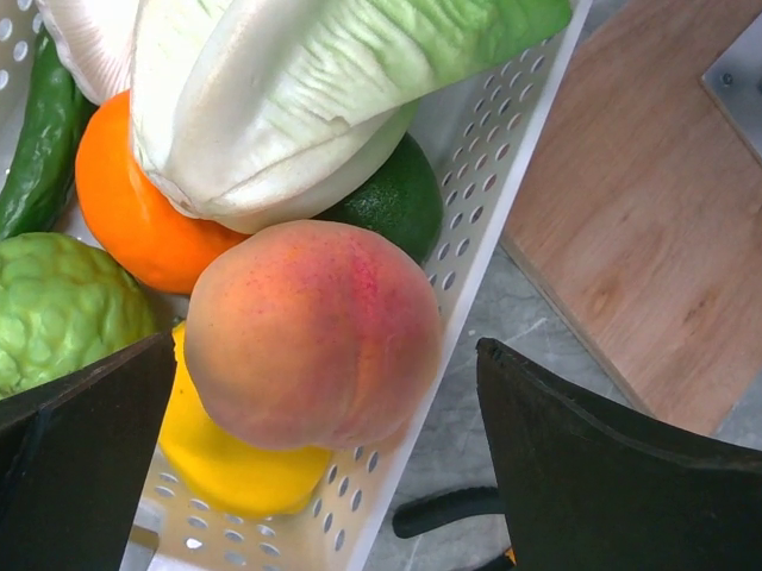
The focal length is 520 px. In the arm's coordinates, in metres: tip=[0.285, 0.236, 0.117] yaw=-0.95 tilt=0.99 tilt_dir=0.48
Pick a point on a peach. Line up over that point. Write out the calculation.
Peach: pixel (310, 322)
Where the gripper would land: (321, 347)
Error right in the image: about -0.005 m
Error up in the image: about 0.007 m
Image right, in the arm's axes = (cos(yaw), sin(yaw)) = (cos(-0.95), sin(-0.95)) = (0.582, -0.813)
Image up, in the arm's axes = (-sin(yaw), cos(yaw)) = (0.813, 0.582)
Move = error right * image right + error up * image up = -0.005 * (0.582, -0.813) + 0.007 * (0.813, 0.582) = (0.003, 0.008) m
Target = tip + move = (0.285, 0.236) + (0.003, 0.008) = (0.288, 0.244) m
Length of the move = sqrt(0.003^2 + 0.008^2) = 0.009 m
Lined up already (within 0.02 m)? 0.009 < 0.02, so yes
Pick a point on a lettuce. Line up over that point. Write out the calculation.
Lettuce: pixel (304, 107)
Where the gripper would land: (321, 347)
Error right in the image: about -0.008 m
Error up in the image: about 0.064 m
Image right, in the arm's axes = (cos(yaw), sin(yaw)) = (cos(-0.95), sin(-0.95)) = (0.582, -0.813)
Image up, in the arm's axes = (-sin(yaw), cos(yaw)) = (0.813, 0.582)
Move = error right * image right + error up * image up = -0.008 * (0.582, -0.813) + 0.064 * (0.813, 0.582) = (0.047, 0.044) m
Target = tip + move = (0.285, 0.236) + (0.047, 0.044) = (0.332, 0.280) m
Length of the move = sqrt(0.047^2 + 0.044^2) = 0.064 m
Lined up already (within 0.02 m)? 0.064 >= 0.02, so no
